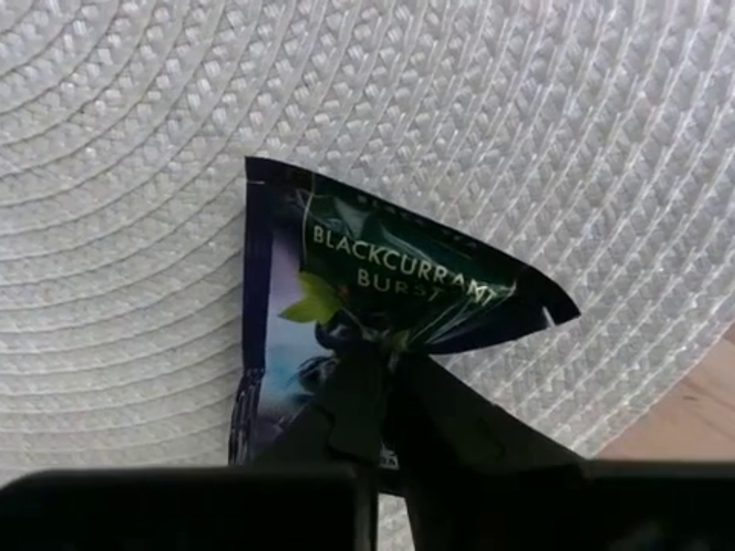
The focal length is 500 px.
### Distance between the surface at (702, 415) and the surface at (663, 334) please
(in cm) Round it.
2

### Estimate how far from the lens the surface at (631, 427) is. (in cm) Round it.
10

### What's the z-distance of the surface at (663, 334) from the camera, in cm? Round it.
9

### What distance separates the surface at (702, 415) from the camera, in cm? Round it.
10

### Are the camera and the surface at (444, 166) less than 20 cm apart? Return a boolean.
True

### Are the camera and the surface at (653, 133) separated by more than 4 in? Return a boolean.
False

